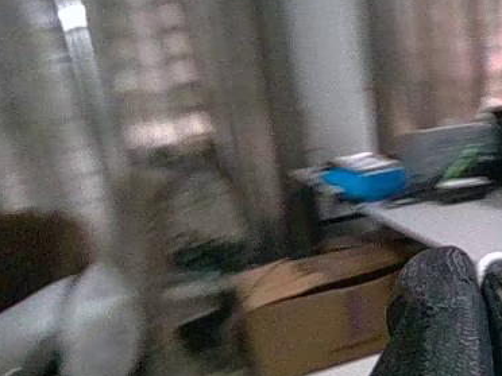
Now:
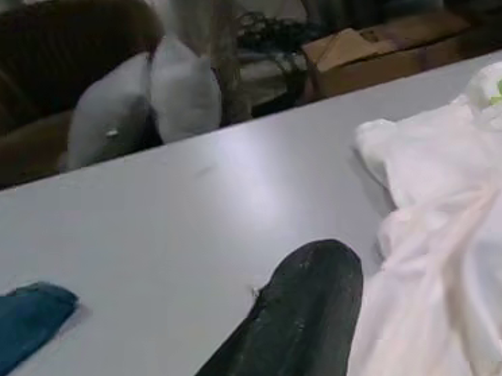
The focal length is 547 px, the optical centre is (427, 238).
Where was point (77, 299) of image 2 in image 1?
out of view
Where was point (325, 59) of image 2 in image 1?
[257, 295]
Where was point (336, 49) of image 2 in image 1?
[269, 283]
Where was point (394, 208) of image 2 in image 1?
out of view
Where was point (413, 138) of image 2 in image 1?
out of view
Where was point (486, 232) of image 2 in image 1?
out of view
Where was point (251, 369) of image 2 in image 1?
on the gripper
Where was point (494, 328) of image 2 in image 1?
out of view
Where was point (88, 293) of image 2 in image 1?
out of view
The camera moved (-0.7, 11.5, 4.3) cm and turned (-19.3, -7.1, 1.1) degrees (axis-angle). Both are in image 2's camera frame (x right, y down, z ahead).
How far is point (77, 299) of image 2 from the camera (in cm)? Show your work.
Same point in image 1: out of view, so can't triangulate
Depth by eye ≈ 37.1 cm
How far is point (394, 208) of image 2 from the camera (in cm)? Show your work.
Same point in image 1: out of view, so can't triangulate
Depth by eye ≈ 41.9 cm
